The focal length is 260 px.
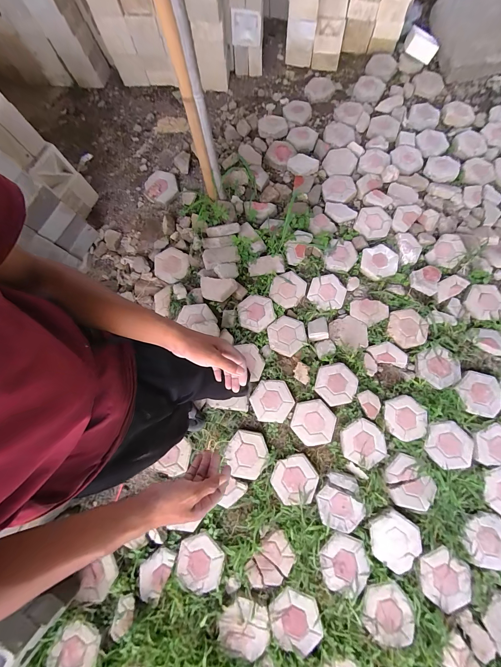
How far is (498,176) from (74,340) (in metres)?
2.580

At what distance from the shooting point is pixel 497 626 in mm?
1094

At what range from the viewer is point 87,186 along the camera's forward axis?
61.39 inches

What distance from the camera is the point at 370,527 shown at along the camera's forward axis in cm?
120.7

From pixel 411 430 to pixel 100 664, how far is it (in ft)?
5.284

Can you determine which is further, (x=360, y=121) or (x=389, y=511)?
(x=360, y=121)

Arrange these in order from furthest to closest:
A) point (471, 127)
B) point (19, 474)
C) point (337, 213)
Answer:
point (471, 127)
point (337, 213)
point (19, 474)

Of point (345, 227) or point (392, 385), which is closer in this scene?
point (392, 385)

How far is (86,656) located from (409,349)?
192.9 centimetres

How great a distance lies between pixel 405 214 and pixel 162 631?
233.3cm

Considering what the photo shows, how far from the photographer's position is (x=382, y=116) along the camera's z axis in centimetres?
173.0

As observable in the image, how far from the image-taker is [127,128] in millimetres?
1765

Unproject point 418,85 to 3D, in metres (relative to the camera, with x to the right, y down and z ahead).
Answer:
(1.307, -1.939, 1.859)

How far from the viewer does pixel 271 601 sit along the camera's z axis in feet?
3.837

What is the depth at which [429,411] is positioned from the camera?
1306mm

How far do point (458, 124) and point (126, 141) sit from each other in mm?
2382

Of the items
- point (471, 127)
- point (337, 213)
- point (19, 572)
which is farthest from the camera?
point (471, 127)

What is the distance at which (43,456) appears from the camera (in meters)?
0.291

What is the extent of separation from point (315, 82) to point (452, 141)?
1.083m

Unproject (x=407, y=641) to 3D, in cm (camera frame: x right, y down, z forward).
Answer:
(59.6, 115.1, 108.8)

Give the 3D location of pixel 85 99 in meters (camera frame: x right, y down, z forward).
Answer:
(-1.201, -1.728, 1.820)

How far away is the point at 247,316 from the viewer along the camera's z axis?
146.9 centimetres

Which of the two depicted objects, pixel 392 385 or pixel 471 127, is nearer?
pixel 392 385
